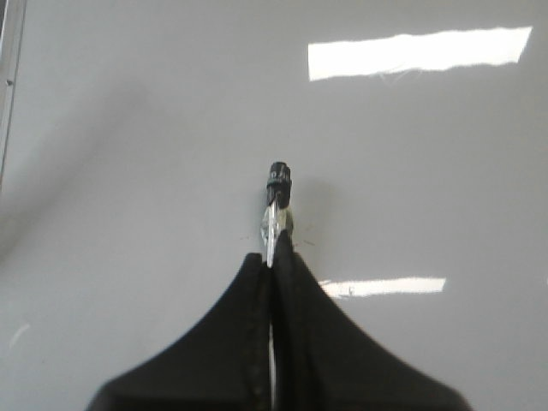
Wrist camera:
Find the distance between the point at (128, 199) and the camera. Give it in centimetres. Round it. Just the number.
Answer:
40
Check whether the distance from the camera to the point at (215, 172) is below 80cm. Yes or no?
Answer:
Yes.
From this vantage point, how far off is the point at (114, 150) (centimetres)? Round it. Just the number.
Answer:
42
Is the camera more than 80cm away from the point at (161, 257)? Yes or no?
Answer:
No.
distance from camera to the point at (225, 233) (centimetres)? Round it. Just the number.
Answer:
39
